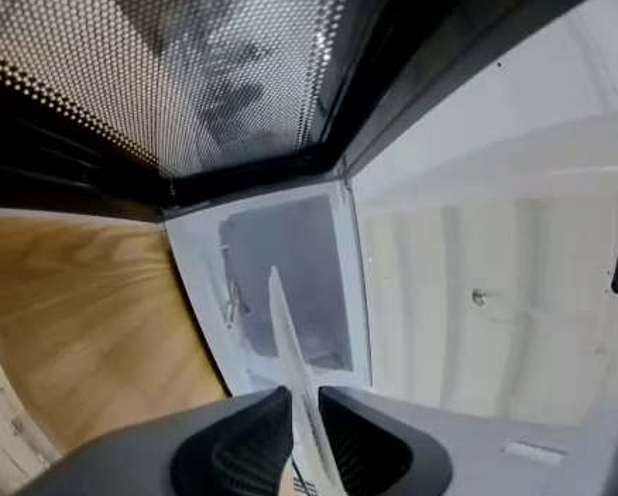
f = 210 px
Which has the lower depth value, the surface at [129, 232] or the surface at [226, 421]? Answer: Comparing the surface at [129, 232] with the surface at [226, 421], the nearer to the camera is the surface at [226, 421].
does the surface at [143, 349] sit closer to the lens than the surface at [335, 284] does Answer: yes
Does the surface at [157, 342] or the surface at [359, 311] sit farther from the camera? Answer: Of the surface at [157, 342] and the surface at [359, 311], the camera is farther from the surface at [359, 311].
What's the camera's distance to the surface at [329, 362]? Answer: The surface at [329, 362] appears at a camera distance of 309 millimetres.
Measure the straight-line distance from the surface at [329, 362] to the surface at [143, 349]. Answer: The Euclidean distance from the surface at [329, 362] to the surface at [143, 349] measures 264 millimetres.
